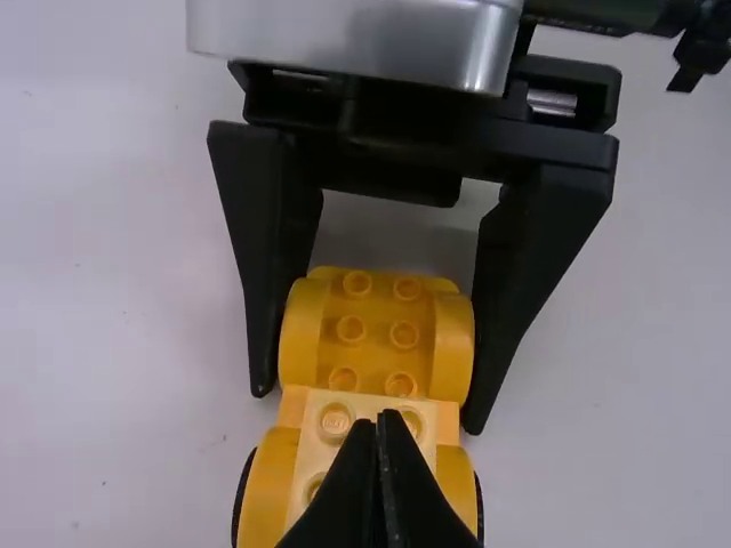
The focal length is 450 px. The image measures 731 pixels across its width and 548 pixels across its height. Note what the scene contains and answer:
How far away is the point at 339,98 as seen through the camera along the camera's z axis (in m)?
0.11

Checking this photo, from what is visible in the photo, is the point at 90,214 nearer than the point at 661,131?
Yes

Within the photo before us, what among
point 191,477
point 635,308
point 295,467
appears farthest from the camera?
point 635,308

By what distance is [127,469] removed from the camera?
0.438ft

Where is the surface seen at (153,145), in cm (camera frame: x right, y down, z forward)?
(-10.0, -6.0, 20.0)

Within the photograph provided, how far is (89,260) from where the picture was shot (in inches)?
6.66

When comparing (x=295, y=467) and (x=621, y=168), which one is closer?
(x=295, y=467)

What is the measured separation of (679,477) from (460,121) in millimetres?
131

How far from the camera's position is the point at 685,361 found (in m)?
0.16

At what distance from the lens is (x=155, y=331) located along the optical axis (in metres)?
0.16

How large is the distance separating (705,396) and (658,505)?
44mm

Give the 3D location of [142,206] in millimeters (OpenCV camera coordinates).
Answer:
(-96, -30, 183)

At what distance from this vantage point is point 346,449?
7.5cm

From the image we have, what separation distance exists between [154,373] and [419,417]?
9.3 centimetres

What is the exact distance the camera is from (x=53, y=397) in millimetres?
143

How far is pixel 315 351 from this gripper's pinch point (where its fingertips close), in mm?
37

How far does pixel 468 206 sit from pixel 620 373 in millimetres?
87

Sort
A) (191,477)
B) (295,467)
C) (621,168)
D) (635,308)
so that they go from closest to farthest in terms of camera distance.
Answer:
(295,467), (191,477), (635,308), (621,168)

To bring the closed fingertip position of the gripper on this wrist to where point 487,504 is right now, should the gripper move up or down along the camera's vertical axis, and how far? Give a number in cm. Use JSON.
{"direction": "down", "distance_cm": 3.4}

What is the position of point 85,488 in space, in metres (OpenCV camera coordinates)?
(-0.086, 0.062, 0.131)

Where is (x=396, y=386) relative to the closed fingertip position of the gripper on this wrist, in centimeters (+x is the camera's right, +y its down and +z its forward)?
(0.6, -0.4, 3.1)

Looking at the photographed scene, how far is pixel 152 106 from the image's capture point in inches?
8.39

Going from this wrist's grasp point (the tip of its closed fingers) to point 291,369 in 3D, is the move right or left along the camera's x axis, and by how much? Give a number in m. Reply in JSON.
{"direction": "left", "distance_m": 0.024}

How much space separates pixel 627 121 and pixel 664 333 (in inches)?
4.66

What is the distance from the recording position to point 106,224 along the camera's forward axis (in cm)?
17.8

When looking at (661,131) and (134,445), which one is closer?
(134,445)

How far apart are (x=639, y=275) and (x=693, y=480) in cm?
7.6
